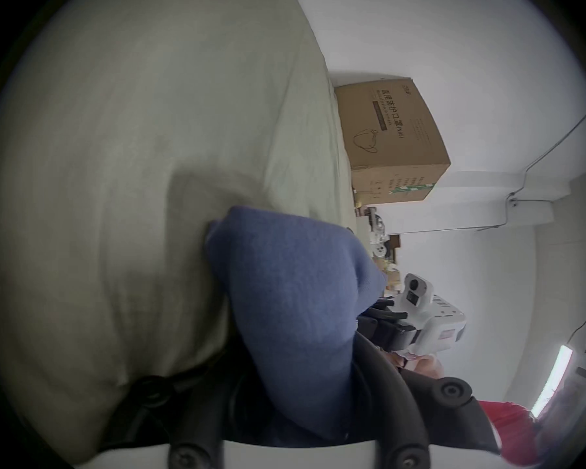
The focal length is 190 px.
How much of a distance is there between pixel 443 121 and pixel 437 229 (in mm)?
1969

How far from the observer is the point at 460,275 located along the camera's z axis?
84.54 inches

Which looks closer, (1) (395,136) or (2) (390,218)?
(1) (395,136)

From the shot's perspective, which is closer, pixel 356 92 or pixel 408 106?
pixel 408 106

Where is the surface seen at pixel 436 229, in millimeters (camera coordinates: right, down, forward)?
(2270, -98, 2348)

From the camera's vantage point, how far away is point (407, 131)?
0.680 meters

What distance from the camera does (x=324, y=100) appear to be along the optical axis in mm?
304

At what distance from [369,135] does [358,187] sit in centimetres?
27.8

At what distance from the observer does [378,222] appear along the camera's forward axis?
134.2 centimetres

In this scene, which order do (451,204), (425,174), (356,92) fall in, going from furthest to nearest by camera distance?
(451,204)
(356,92)
(425,174)

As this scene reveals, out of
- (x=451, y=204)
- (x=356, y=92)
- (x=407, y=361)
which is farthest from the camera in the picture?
(x=451, y=204)

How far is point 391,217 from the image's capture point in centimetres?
265.5

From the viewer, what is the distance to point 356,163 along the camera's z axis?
758mm

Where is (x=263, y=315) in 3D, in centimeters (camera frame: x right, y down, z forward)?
(-0.9, 2.6, 5.5)

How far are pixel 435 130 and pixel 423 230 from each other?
90.64 inches

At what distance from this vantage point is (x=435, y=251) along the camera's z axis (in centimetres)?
239.2

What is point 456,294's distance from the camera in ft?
6.983

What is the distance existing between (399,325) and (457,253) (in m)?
3.274

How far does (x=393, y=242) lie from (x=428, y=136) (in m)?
2.358

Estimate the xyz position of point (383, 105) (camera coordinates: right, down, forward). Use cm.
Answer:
(46.6, -68.3, 73.7)

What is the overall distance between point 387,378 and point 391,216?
3.043 m

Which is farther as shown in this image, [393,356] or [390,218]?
[390,218]

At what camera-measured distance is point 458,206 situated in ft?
7.103
